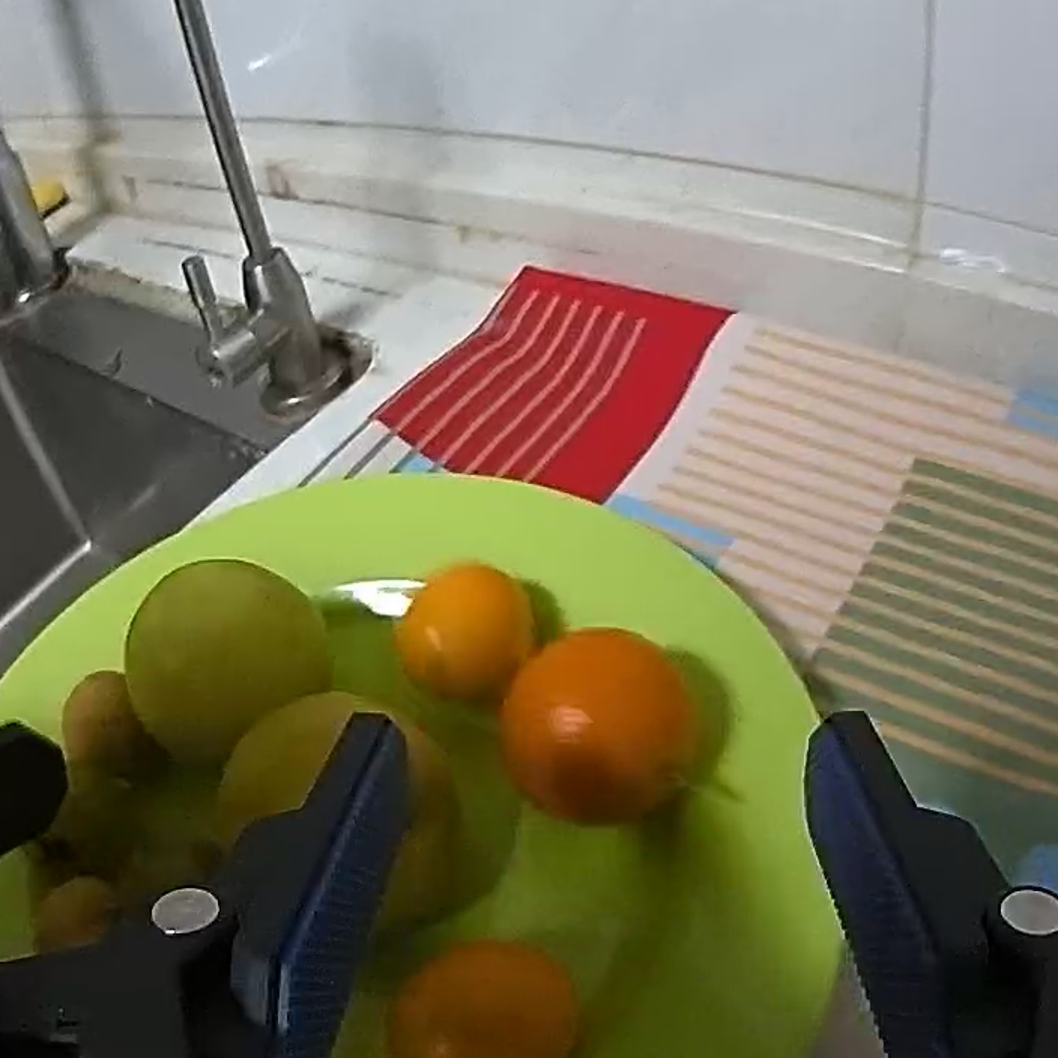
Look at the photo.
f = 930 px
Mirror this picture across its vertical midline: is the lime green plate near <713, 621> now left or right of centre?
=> left
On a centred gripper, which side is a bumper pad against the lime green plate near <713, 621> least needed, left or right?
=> left
